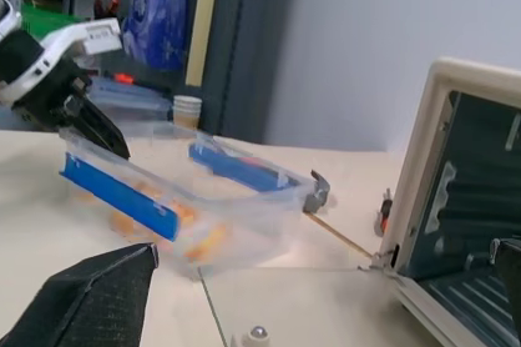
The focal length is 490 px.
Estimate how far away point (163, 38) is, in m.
1.231
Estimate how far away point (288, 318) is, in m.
0.339
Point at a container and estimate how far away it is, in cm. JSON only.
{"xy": [217, 207], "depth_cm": 36.2}
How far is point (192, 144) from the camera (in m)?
0.494
